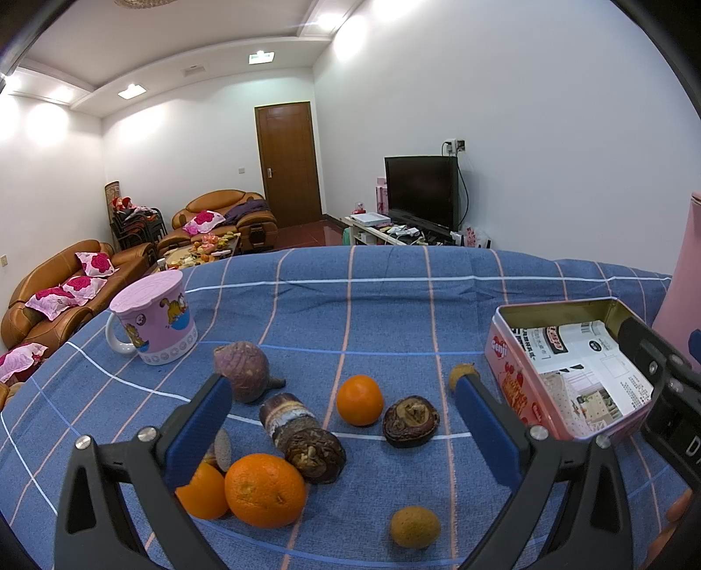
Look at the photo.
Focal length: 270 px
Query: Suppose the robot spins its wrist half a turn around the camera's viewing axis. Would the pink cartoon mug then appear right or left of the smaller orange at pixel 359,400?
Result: right
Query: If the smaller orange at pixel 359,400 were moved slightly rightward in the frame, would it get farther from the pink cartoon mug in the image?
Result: yes
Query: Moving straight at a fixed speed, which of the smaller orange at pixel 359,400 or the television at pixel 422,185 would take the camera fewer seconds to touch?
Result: the smaller orange
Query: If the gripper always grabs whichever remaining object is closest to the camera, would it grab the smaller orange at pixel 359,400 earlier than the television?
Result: yes
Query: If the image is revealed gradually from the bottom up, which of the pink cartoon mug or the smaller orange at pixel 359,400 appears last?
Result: the pink cartoon mug
